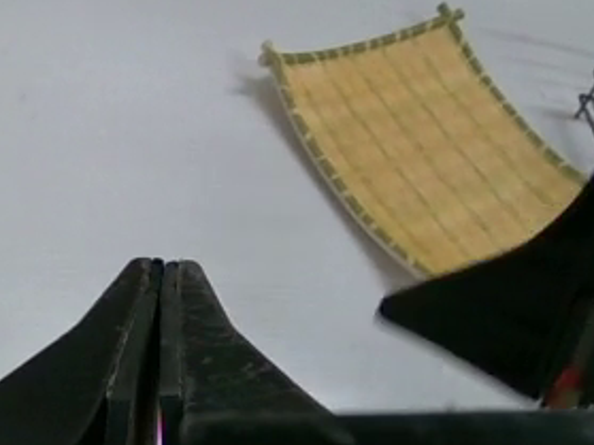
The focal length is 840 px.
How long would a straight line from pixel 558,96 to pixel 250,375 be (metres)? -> roughly 0.710 m
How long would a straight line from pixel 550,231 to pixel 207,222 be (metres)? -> roughly 0.228 m
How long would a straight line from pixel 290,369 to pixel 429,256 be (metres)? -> roughly 0.135 m
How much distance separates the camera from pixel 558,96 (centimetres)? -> Approximately 75.1 cm.
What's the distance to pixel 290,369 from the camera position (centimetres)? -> 48.4 cm, roughly.
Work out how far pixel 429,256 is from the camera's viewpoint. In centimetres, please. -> Pixel 429,256 sits about 56.4 cm away.
